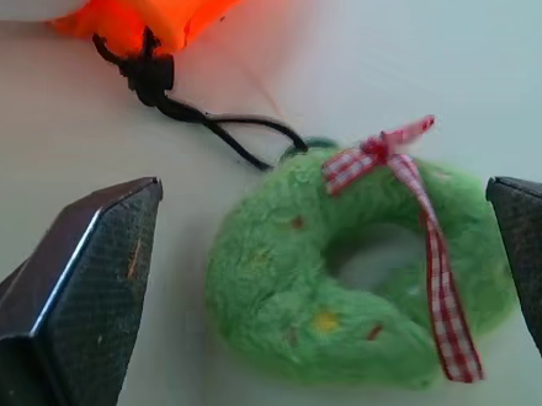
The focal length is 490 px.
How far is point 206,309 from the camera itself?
11.2cm

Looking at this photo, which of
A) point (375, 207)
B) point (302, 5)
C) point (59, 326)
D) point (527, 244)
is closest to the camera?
point (59, 326)

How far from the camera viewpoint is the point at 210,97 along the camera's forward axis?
14.4cm

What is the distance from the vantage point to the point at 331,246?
0.124 metres

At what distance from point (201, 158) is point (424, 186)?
0.059 meters

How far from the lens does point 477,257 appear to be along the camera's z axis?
0.356 feet

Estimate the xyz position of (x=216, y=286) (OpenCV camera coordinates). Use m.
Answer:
(-0.012, 0.018, 0.106)

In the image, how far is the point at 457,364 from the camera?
0.099 m

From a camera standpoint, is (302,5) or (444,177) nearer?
(444,177)

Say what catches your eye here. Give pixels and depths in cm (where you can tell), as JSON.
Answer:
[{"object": "green fuzzy ring", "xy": [359, 272]}, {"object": "red-and-white checked ribbon", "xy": [441, 278], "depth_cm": 10.4}]

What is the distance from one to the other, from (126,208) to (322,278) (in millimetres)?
47

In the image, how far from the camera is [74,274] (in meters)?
0.066

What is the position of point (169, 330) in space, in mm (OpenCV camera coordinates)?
(-22, 28, 108)

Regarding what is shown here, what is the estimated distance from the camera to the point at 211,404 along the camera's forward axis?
0.338ft

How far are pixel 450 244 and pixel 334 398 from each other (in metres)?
0.043

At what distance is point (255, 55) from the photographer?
15.5 centimetres

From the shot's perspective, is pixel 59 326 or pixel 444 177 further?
pixel 444 177

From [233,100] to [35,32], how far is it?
63mm
